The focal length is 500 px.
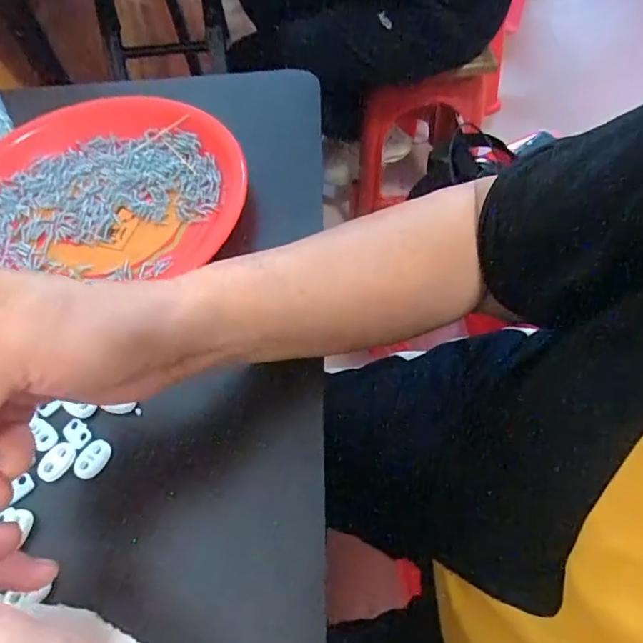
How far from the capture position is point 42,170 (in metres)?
0.42

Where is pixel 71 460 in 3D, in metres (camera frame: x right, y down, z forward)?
(-0.144, 0.080, 0.286)

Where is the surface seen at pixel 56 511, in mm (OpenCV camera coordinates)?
(-145, 105, 273)

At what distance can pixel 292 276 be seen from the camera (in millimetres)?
261

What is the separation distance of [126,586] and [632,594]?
0.755 feet

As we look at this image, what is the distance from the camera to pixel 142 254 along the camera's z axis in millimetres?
365

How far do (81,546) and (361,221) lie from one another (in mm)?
239

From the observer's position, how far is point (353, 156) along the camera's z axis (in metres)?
1.24

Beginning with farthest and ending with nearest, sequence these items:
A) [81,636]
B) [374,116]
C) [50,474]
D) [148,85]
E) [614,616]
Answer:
[374,116] > [148,85] > [50,474] > [81,636] > [614,616]

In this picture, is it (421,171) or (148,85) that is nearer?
(148,85)

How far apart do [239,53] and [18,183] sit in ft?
1.89

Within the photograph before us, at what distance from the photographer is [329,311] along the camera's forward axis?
0.889ft

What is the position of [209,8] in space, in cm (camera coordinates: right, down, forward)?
(-17.3, -48.3, 76.7)

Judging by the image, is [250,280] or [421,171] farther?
[421,171]

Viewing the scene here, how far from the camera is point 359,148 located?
48.03 inches

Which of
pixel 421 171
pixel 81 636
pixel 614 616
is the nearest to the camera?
pixel 614 616

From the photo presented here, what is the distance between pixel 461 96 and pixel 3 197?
1282mm

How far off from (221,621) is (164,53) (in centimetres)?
82.6

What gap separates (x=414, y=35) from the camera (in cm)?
103.3

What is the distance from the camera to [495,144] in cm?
78.1

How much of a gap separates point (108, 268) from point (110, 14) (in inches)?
22.31

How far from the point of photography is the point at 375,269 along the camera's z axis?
0.935ft

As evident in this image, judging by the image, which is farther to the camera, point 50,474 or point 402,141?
point 402,141
